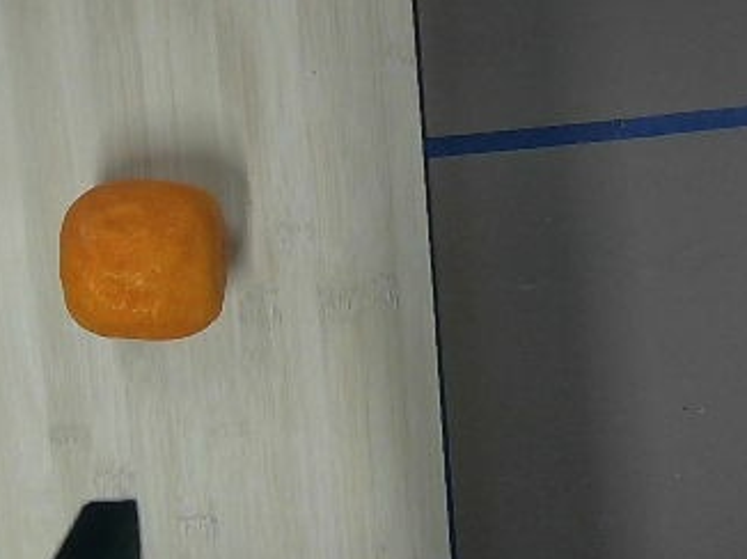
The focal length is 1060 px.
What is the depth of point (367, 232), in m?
0.50
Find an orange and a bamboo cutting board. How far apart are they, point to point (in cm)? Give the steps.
Orange: pixel (140, 243), depth ≈ 43.1 cm
Bamboo cutting board: pixel (273, 438), depth ≈ 51.1 cm
Difference in the image plane ≈ 10.9 cm
Depth difference = 51.1 - 43.1 = 8.0 cm
Straight-line distance = √(difference in the image plane² + depth difference²) = √(10.9² + 8.0²) = 13.5 cm
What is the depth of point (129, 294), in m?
0.43
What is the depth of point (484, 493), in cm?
53.5
